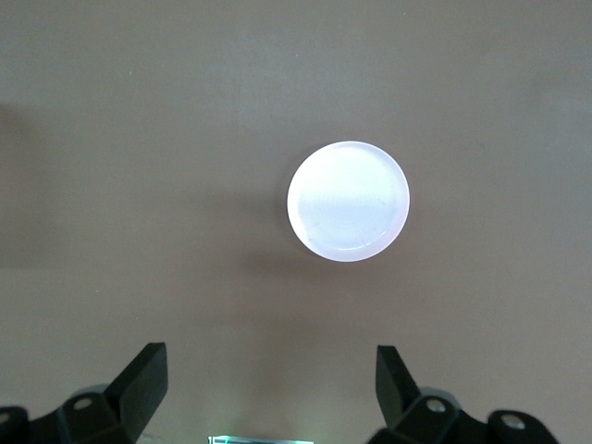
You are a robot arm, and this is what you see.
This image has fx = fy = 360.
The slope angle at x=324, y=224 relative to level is 1°.
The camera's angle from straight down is 13°.
